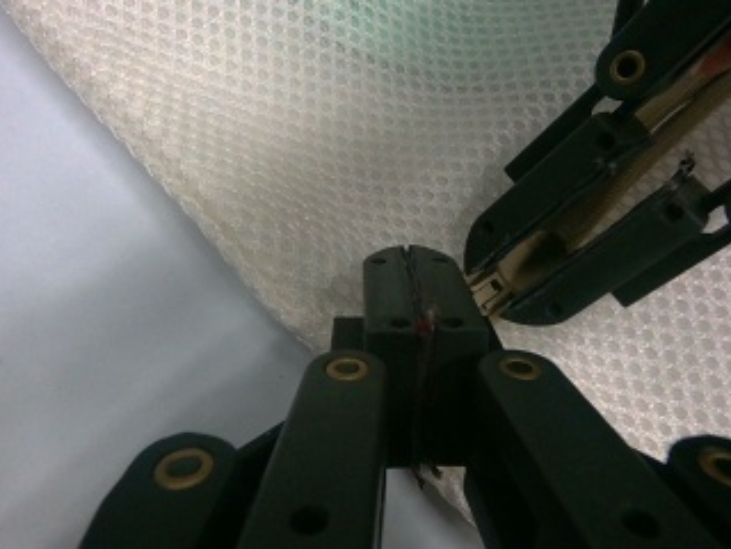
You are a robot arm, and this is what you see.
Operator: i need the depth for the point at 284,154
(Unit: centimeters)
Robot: About 12.5cm.
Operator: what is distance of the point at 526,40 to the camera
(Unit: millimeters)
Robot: About 140mm.
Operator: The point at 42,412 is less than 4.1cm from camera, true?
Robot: Nope.
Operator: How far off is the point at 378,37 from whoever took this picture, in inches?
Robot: About 5.4in.
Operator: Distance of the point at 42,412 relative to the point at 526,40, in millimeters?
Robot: About 151mm.
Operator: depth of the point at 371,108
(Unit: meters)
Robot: About 0.133m.
